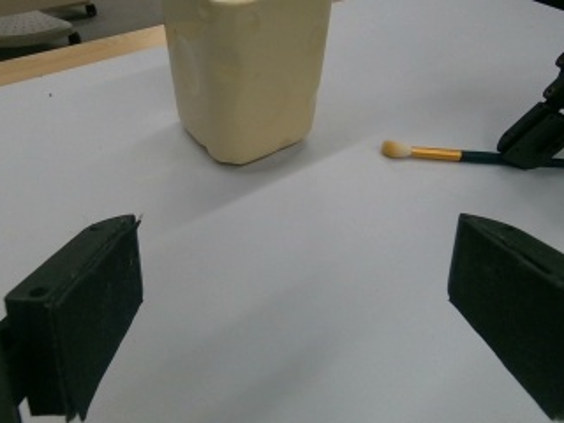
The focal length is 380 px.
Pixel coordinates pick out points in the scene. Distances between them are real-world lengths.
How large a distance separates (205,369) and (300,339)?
46 millimetres

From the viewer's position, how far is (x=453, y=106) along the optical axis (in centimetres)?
33.6

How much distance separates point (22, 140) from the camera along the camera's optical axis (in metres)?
0.268

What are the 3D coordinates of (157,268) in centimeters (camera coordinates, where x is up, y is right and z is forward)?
(-3.1, -6.8, 20.4)

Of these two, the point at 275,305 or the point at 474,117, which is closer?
the point at 275,305

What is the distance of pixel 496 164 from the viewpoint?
0.934 feet

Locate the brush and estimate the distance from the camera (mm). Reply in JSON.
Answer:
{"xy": [446, 155], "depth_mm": 280}

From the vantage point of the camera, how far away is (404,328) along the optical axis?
0.630ft

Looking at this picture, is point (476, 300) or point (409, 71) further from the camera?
point (409, 71)

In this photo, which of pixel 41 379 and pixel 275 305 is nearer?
pixel 41 379

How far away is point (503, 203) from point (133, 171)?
0.806ft

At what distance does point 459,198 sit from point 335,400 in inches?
6.25

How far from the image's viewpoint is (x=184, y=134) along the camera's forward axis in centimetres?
28.5

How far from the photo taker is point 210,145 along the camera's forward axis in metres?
0.251

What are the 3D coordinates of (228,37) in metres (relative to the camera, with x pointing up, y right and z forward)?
(0.088, -0.027, 0.191)

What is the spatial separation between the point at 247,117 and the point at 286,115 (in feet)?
0.104

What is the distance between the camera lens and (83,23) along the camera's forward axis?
5.761ft

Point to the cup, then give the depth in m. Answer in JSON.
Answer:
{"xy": [249, 74], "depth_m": 0.209}

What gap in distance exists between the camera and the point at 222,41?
0.193 metres
